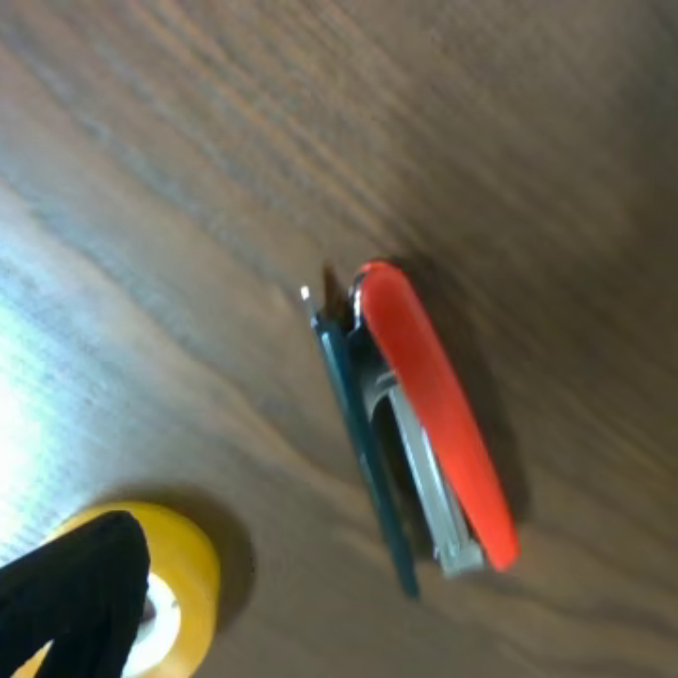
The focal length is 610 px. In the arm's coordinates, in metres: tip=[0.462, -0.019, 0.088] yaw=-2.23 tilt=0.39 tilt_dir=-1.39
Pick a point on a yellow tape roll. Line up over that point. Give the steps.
Yellow tape roll: pixel (174, 639)
Going straight down, the gripper lands at: (347, 416)
Error right in the picture ≈ -0.051 m
Error up in the picture ≈ -0.062 m
Picture right, in the arm's axes = (cos(yaw), sin(yaw)) = (cos(-2.23), sin(-2.23)) = (-0.612, -0.790)
Picture up, in the arm's axes = (-sin(yaw), cos(yaw)) = (0.790, -0.612)
Move = error right × picture right + error up × picture up = -0.051 × (-0.612, -0.790) + (-0.062) × (0.790, -0.612) = (-0.018, 0.078) m
Goal = tip + move = (0.462, -0.019) + (-0.018, 0.078) = (0.444, 0.059) m
Length of the move = √((-0.018)² + 0.078²) = 0.080 m
Already lined up (within 0.02 m)? 0.080 ≥ 0.02, so no
